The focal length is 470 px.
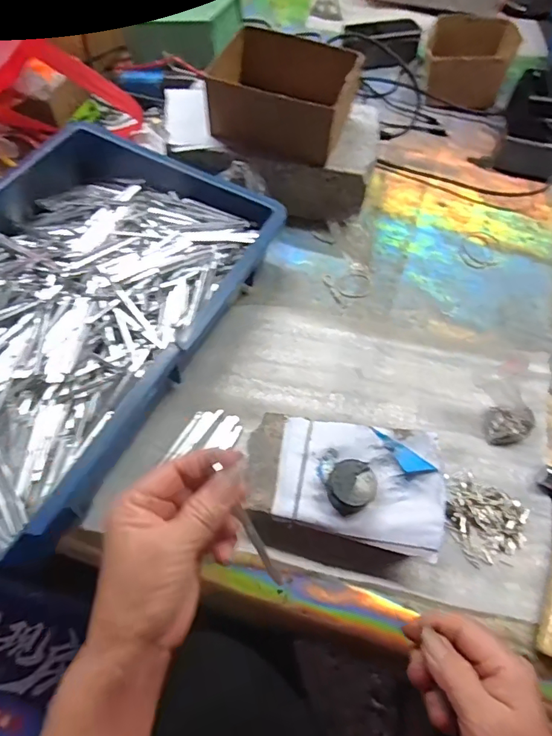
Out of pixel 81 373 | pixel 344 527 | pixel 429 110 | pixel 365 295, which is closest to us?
pixel 344 527

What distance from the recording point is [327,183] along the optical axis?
54.5 centimetres

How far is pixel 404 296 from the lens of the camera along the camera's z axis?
0.55 metres

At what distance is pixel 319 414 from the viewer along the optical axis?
0.46m

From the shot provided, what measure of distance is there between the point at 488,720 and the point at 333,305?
1.281 ft

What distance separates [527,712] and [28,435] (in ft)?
1.31

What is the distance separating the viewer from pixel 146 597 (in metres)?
0.24

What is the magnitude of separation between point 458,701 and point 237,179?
0.51 m

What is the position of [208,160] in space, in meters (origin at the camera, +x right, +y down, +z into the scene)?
(-0.079, -0.243, 0.552)

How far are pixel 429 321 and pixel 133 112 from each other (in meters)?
0.47

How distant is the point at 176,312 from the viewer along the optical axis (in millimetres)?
473

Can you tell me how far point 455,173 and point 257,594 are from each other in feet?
1.95

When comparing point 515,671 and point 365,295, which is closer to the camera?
point 515,671

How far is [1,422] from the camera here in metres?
0.39

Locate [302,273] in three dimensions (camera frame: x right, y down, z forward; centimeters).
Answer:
(3.1, -11.3, 56.5)

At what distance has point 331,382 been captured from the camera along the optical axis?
476mm

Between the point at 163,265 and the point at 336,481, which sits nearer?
the point at 336,481

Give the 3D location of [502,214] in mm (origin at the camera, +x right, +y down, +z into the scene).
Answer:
(300, -203, 625)

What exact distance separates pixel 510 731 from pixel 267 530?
21.8 cm

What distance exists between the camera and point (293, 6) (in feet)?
2.86

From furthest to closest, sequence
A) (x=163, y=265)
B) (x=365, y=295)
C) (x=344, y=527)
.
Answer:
(x=365, y=295)
(x=163, y=265)
(x=344, y=527)

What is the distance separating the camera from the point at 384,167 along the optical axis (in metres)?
0.66

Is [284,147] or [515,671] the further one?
[284,147]
